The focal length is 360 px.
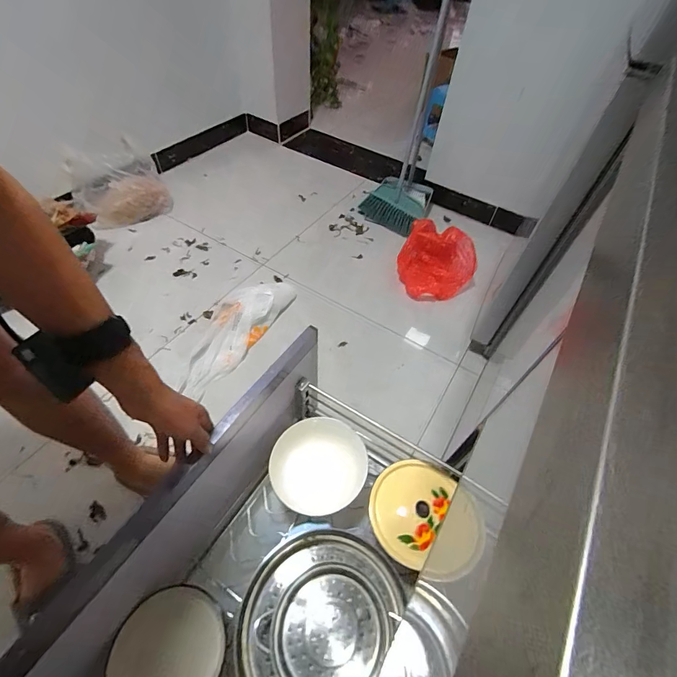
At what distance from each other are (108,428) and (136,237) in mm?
1039

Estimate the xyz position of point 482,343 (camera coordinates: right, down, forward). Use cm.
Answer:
(45.0, 1.7, 112.8)

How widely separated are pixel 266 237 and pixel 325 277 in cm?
30.6

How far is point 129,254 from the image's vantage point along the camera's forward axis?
136.8 centimetres

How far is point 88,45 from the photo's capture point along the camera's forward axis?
1.296 metres

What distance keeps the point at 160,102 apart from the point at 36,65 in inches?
15.36

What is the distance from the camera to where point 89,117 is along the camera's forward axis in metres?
1.382

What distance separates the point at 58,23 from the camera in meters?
1.238

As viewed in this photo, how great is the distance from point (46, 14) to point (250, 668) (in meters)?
1.914

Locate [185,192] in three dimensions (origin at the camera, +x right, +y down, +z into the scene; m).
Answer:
(-0.694, -0.663, 1.634)

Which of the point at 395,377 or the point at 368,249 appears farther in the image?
the point at 368,249

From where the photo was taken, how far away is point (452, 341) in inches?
47.07

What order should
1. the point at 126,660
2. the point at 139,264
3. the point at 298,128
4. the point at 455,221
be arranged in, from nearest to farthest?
the point at 126,660
the point at 139,264
the point at 455,221
the point at 298,128

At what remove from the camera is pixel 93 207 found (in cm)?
140.3

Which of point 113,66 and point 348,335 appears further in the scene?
point 113,66

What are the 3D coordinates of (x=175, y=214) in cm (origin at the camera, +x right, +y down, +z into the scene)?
(-71.6, -54.4, 158.3)

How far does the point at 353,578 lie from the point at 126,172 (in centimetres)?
161.5

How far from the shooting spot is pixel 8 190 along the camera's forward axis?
0.310 m

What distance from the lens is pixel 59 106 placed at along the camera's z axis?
4.351 ft

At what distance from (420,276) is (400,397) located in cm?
51.7

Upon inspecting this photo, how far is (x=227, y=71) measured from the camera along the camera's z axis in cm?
153.7

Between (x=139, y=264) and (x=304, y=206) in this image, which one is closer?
(x=139, y=264)

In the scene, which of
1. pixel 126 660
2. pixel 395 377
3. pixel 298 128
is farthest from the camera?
pixel 298 128
